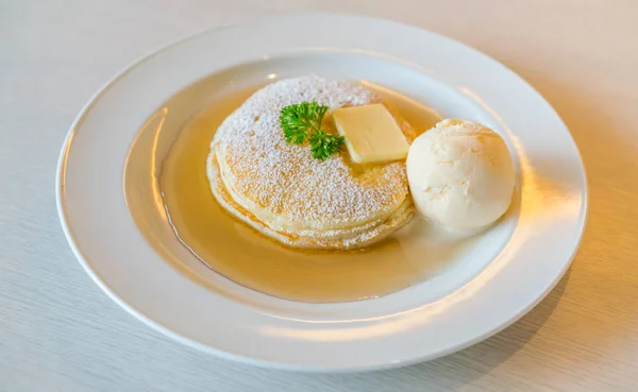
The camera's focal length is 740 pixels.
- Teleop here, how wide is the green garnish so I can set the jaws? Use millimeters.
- 25 mm.
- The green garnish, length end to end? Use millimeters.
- 36 mm.
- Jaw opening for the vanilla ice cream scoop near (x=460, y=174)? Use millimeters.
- 54 mm.
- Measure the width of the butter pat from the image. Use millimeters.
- 32 mm.
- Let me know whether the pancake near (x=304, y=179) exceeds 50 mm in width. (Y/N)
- Y.
